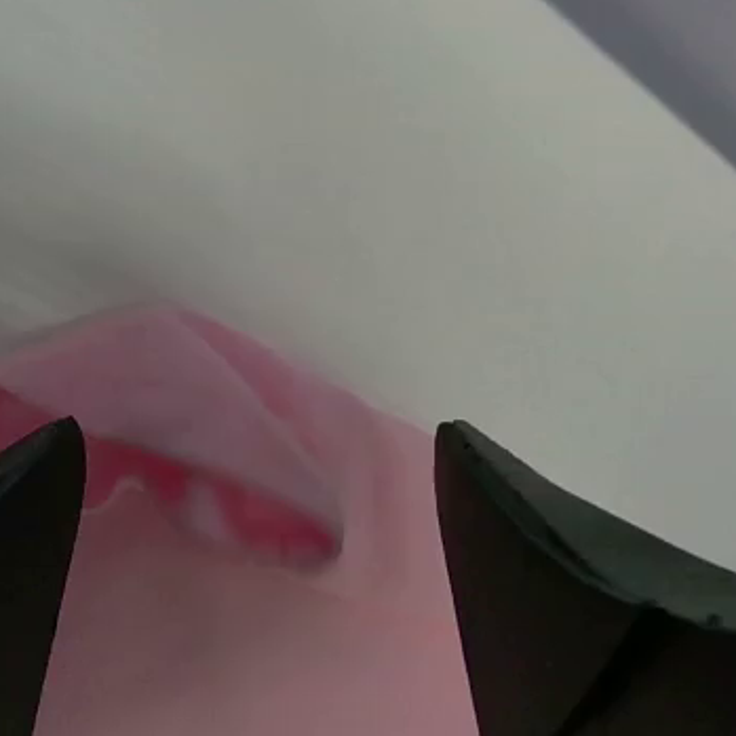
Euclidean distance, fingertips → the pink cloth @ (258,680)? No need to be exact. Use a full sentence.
The distance from the fingertips to the pink cloth @ (258,680) is 3 in.
